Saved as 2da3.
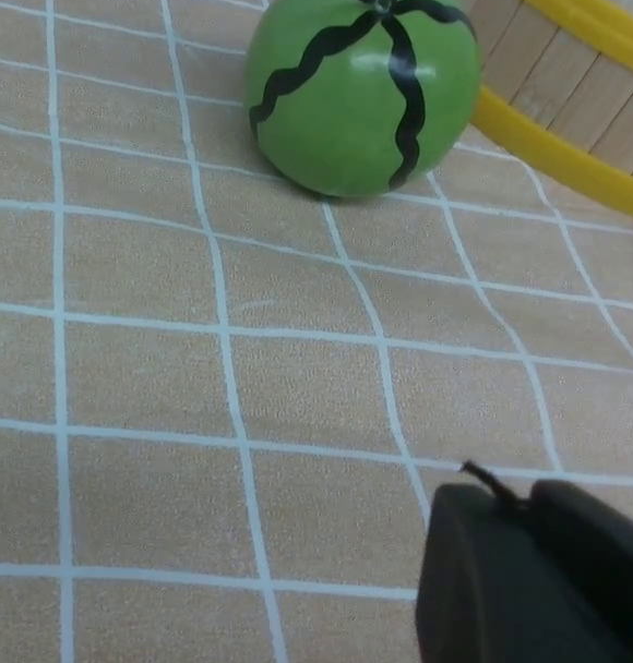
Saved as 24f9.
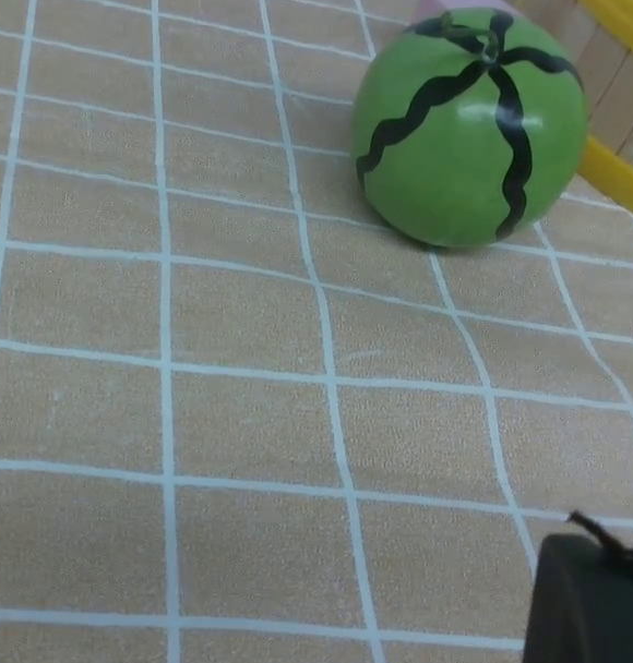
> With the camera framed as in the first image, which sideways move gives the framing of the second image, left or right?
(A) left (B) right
A
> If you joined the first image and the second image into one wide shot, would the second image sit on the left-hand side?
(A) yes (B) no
A
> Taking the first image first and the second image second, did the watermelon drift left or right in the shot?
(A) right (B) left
A
